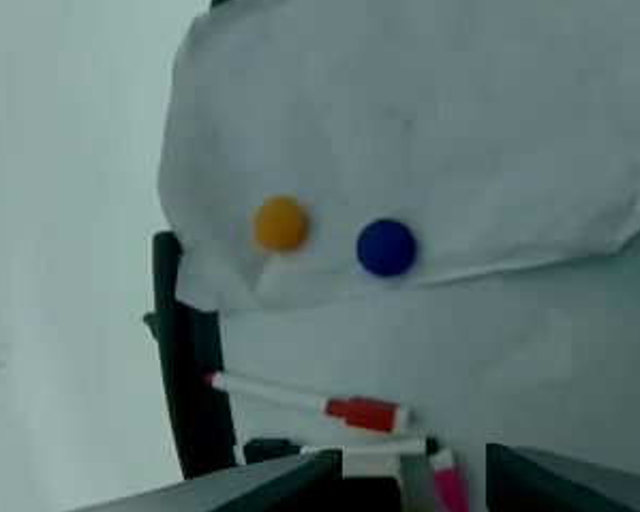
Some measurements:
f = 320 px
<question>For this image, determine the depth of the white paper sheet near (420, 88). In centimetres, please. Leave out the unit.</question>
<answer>15.8</answer>
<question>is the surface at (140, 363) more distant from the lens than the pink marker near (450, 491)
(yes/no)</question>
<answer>Yes.</answer>
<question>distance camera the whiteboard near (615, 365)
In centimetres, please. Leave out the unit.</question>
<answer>11.6</answer>
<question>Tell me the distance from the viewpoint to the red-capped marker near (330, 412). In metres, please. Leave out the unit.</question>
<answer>0.155</answer>
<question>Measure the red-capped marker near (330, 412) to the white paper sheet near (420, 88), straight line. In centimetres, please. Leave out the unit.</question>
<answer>17.5</answer>
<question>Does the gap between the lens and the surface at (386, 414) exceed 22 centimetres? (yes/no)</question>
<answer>No.</answer>
